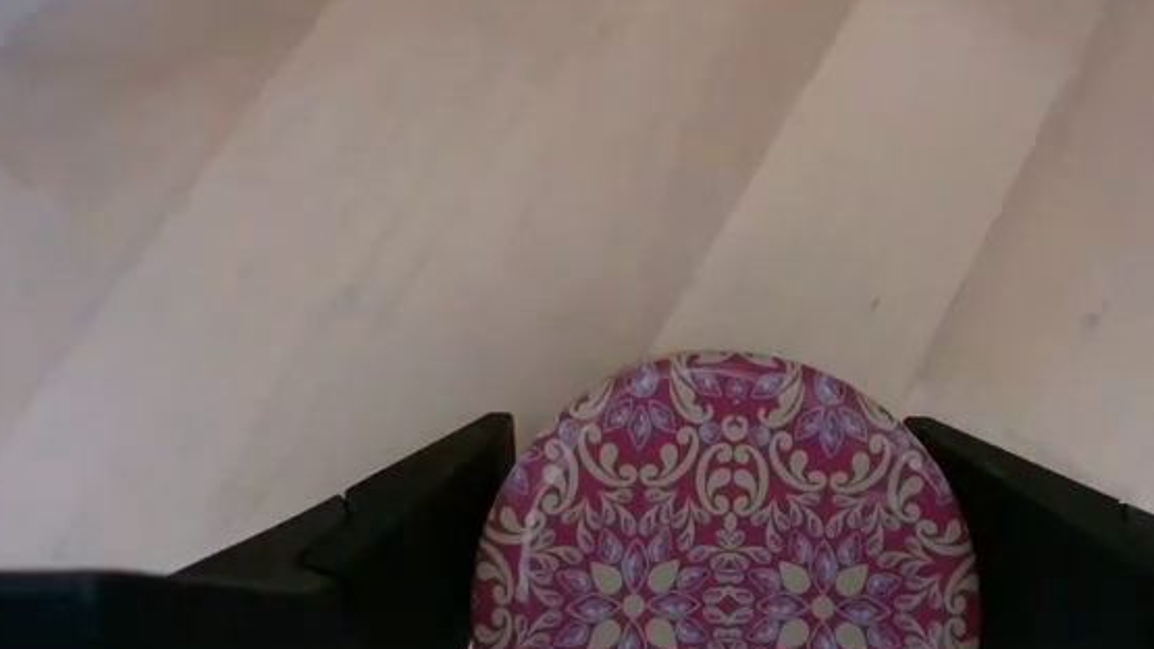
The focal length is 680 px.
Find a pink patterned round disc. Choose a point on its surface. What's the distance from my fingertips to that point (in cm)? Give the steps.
Where the fingertips would meet: at (704, 445), depth ≈ 11.0 cm
Pink patterned round disc: at (730, 539), depth ≈ 7.9 cm
Forward = object depth - fingertip depth = 7.9 - 11.0 = -3.1 cm
Right of the fingertips ≈ 0.0 cm
Down from the fingertips ≈ 0.6 cm
Total distance = √(forward² + right² + down²) = √((-3.1)² + 0.0² + 0.6²) = 3.2 cm
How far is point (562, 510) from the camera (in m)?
0.079
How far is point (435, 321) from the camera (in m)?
0.129
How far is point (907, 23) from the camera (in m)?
0.142
